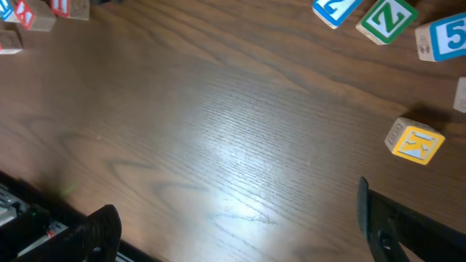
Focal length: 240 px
Which vertical way does the arm shift, in its camera's picture, to aim straight at the block at pixel (440,35)?
up
Sideways, where's the block at pixel (440,35) compared to the fingertips? A rough figure will do.
16 centimetres to the right
how far till the fingertips are even with the block at pixel (440,35)
A rough figure will do.
12 centimetres
What's the z-distance of the cube at pixel (413,140) from the camera? A rough figure will do.
21 centimetres
Gripper needs to go left or right to reach the cube at pixel (413,140)?
right
